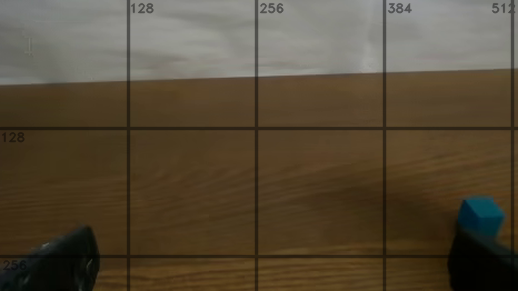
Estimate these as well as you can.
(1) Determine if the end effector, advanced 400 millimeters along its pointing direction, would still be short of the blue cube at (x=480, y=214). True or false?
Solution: false
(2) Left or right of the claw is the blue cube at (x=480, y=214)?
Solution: right
